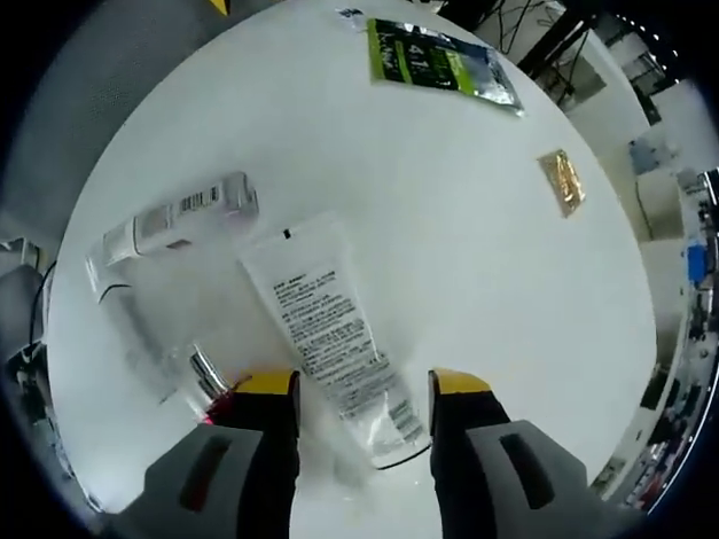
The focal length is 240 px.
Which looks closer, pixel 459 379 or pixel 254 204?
pixel 459 379

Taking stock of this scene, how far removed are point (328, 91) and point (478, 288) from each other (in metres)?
0.180

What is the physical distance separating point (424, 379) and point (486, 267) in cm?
8.6

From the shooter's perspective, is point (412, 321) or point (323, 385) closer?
point (323, 385)

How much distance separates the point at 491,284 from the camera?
5.96 inches

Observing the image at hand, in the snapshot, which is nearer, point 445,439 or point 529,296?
point 445,439

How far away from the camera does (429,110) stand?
15.3 centimetres

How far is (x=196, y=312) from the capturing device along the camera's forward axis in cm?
12.7

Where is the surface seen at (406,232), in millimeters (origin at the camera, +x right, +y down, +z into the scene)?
(29, -23, 145)

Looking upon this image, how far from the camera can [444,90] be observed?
153 mm

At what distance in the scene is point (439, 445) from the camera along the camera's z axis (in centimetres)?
6.3

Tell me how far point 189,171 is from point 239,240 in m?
0.070

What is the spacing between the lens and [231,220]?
0.112 metres

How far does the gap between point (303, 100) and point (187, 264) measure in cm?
13.9

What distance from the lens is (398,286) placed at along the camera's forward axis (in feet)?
0.470

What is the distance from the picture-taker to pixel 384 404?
11.3cm

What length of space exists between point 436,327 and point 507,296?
0.062 meters

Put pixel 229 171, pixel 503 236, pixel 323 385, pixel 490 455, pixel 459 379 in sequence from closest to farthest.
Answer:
pixel 490 455, pixel 459 379, pixel 323 385, pixel 229 171, pixel 503 236

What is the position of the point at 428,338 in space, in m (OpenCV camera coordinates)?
(0.043, 0.044, 0.144)

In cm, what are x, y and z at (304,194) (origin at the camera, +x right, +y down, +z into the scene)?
(-3.3, -4.5, 13.9)

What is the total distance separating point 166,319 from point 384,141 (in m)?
0.192

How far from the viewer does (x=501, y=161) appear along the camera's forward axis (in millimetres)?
159

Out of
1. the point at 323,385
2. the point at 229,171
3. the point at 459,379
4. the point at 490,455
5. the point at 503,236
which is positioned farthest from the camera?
the point at 503,236
